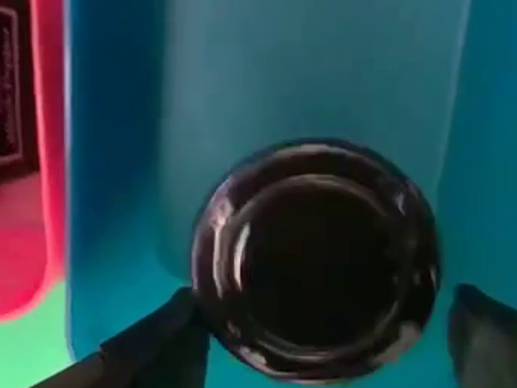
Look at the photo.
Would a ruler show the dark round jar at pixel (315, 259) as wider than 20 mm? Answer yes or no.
Yes
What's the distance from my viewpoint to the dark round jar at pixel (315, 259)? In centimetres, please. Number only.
8.8
